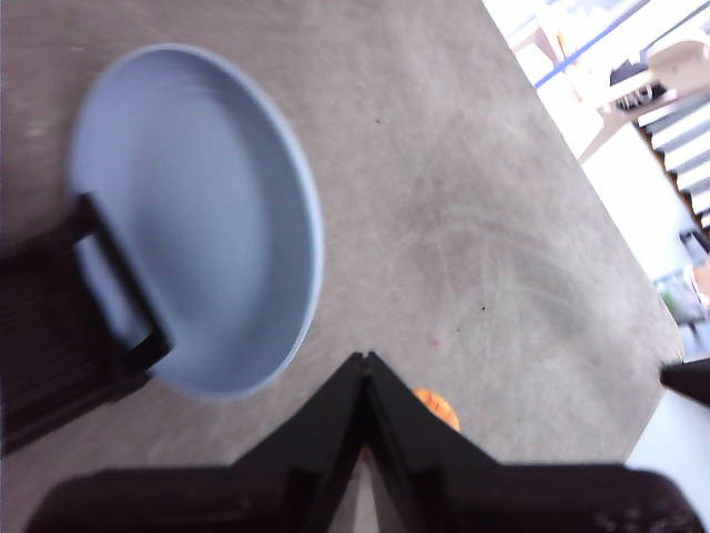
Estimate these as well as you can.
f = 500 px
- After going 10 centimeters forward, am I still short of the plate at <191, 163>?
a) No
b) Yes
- b
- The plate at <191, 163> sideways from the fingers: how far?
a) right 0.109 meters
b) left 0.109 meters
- b
